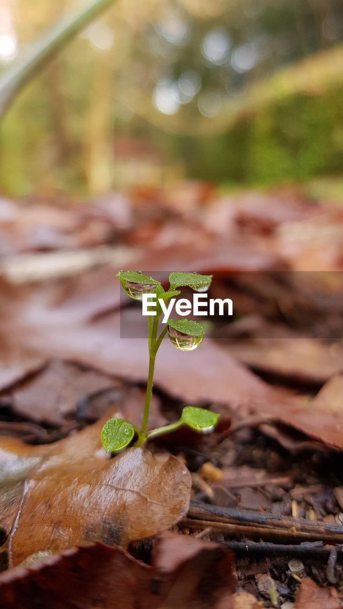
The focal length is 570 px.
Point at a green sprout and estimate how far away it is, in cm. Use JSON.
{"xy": [179, 339], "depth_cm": 13.1}
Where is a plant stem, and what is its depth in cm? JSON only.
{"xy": [150, 377], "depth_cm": 13.4}
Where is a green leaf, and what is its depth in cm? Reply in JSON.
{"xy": [190, 280], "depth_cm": 12.9}
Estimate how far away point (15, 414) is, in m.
0.172
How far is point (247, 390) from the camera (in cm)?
18.0
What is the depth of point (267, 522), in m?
0.131
